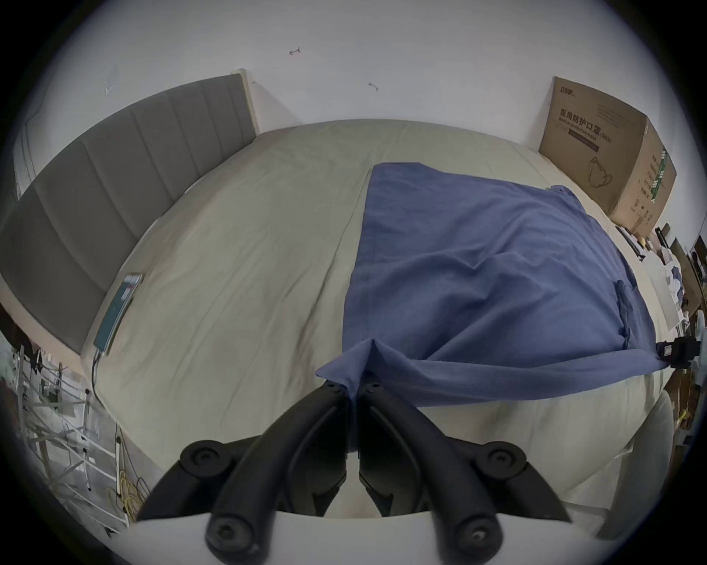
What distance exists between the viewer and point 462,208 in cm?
28.2

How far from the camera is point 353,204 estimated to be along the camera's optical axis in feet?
0.983

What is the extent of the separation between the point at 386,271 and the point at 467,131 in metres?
0.930

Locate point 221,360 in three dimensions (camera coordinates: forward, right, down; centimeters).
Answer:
(16.6, -12.7, 7.4)

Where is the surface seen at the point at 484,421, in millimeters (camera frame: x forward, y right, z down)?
(125, 107, 114)

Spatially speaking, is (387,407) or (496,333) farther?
(496,333)

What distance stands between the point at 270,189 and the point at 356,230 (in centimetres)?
22.0

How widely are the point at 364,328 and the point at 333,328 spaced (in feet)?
0.092

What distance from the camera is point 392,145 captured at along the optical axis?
477mm

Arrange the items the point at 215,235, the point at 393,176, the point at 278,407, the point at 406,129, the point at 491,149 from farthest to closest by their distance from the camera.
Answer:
the point at 406,129, the point at 491,149, the point at 393,176, the point at 215,235, the point at 278,407

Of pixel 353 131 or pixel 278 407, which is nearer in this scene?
pixel 278 407

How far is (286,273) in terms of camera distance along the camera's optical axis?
0.226m

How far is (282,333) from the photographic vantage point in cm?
18.3

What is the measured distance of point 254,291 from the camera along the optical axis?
213mm

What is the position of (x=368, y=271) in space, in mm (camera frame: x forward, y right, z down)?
(219, 15, -12)

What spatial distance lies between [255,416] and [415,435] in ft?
0.467

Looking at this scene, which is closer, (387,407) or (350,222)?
(387,407)

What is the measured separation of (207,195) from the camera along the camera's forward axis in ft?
1.304

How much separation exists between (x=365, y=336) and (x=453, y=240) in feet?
0.528

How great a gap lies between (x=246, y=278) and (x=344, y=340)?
14.0 cm

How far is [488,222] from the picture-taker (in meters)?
0.256

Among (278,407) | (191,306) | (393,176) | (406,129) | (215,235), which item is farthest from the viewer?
(406,129)

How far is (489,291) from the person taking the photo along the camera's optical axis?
186 mm
